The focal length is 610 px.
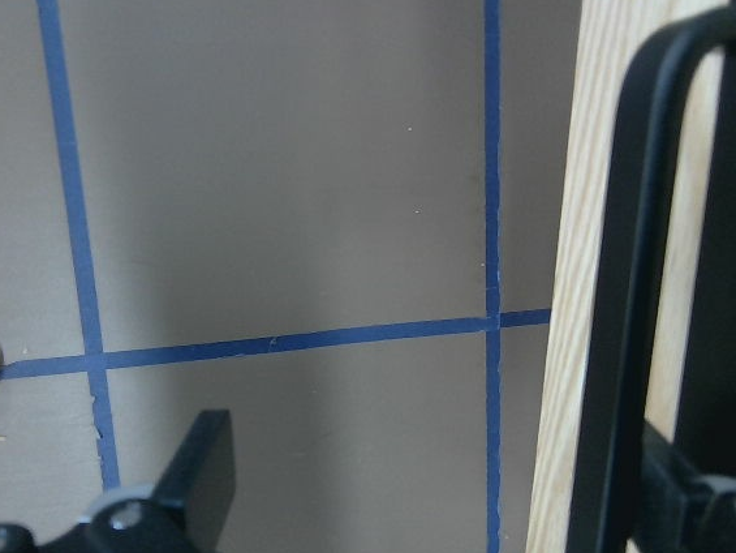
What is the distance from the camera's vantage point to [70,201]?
0.33m

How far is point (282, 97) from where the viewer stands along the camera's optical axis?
0.34 m

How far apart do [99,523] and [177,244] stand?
0.26 m

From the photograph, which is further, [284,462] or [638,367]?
[284,462]

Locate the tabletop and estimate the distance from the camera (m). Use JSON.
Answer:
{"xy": [283, 162], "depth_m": 0.347}

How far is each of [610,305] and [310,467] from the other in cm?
29.8

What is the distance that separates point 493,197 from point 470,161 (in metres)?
0.03

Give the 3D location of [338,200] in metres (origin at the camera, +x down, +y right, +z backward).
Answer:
(-0.045, -0.017, -0.357)

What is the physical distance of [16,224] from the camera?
12.83 inches

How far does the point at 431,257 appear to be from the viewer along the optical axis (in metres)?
0.37

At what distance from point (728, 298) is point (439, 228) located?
236 millimetres

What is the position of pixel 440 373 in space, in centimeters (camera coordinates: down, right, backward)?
(6.2, 4.7, -38.9)

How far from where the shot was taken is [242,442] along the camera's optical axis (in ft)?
1.22

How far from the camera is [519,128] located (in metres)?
0.37

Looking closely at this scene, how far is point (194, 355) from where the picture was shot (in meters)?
0.36

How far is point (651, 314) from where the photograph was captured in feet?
0.38

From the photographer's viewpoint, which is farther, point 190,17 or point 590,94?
point 190,17

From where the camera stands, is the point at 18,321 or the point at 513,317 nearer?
the point at 18,321
